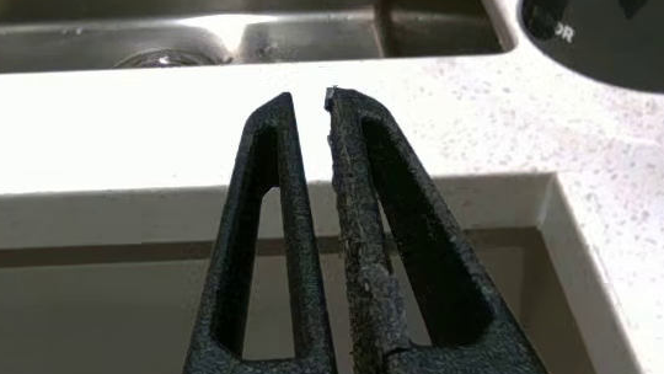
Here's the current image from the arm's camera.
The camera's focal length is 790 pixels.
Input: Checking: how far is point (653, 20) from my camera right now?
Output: 412mm
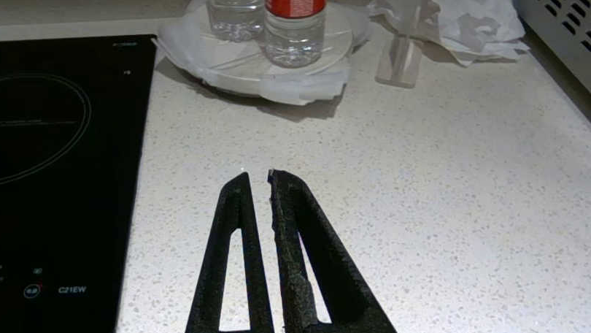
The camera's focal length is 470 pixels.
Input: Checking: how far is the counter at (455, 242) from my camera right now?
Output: 410mm
